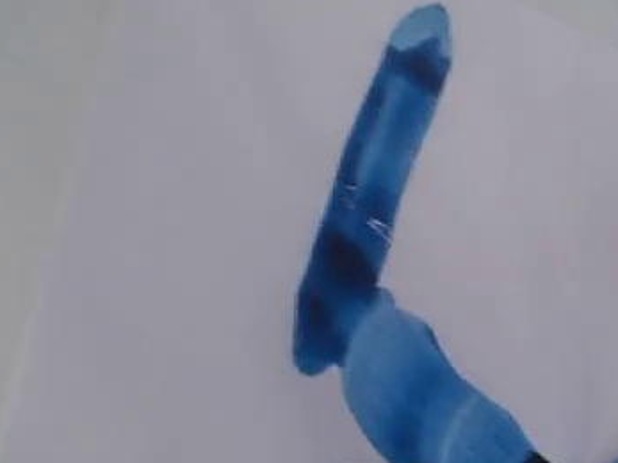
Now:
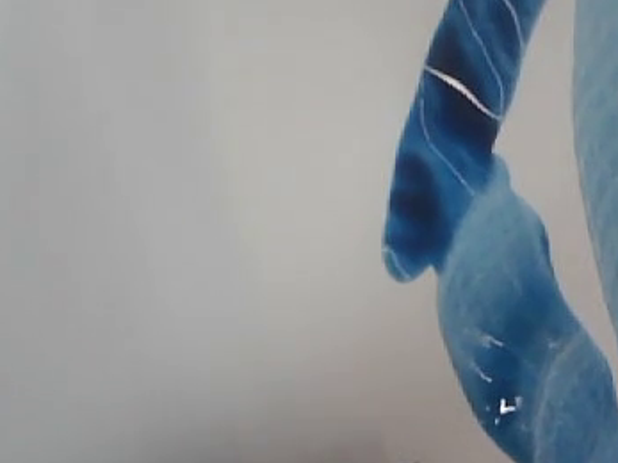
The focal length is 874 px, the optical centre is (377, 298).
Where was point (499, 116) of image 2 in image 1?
[380, 263]
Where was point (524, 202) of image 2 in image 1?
[408, 313]
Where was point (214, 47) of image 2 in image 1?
[162, 261]
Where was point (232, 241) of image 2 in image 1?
[182, 364]
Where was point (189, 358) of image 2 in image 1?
[160, 432]
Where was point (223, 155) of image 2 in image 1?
[173, 318]
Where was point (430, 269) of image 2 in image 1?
[333, 366]
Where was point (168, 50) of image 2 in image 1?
[134, 269]
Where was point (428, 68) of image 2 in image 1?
[314, 244]
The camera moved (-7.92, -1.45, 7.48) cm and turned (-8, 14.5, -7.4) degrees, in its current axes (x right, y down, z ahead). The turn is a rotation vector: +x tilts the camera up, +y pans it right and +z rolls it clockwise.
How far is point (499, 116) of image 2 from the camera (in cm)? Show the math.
In image 1: (380, 263)
Lens distortion: small
Without the rotation = (380, 263) rotated by (8, -14.5, 7.4) degrees = (166, 122)
Parallax in x = 166 - 499 = -333 px
Pixels from centre = 166 - 377 = -211 px
Depth = (focal length * move right - pixels from centre * move ahead) / parallax = (874 * (-7.92) - (-211) * 7.48) / (-333) = (-6922.08 - (-1578.28)) / (-333) = -5343.8 / (-333) = 16.0 cm
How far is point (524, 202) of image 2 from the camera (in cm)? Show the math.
In image 1: (408, 313)
Lens distortion: small
Without the rotation = (408, 313) rotated by (8, -14.5, 7.4) degrees = (189, 178)
Parallax in x = 189 - 524 = -335 px
Pixels from centre = 189 - 377 = -188 px
Depth = (focal length * move right - pixels from centre * move ahead) / parallax = (874 * (-7.92) - (-188) * 7.48) / (-335) = (-6922.08 - (-1406.24)) / (-335) = -5515.84 / (-335) = 16.5 cm
